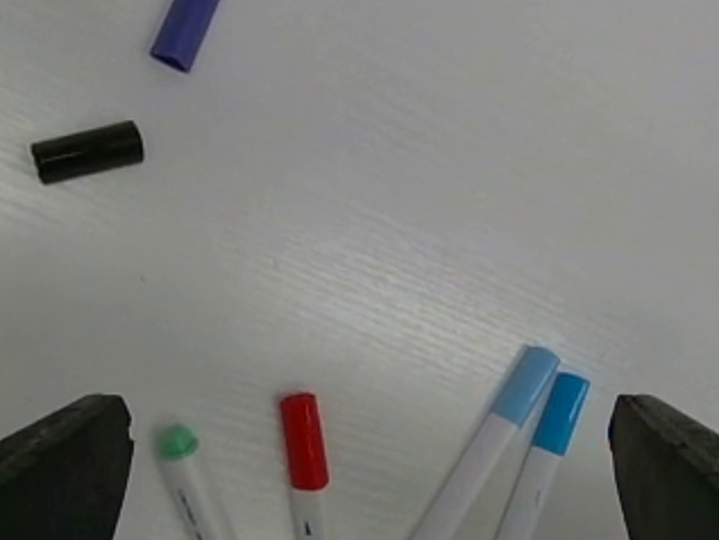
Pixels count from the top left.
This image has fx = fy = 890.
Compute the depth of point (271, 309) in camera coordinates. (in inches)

11.3 in.

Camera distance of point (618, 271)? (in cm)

33.7 cm.

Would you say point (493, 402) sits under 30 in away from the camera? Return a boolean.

True

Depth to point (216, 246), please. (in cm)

28.1 cm.

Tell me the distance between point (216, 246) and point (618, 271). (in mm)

155 mm.

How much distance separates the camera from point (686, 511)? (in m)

0.108 m.

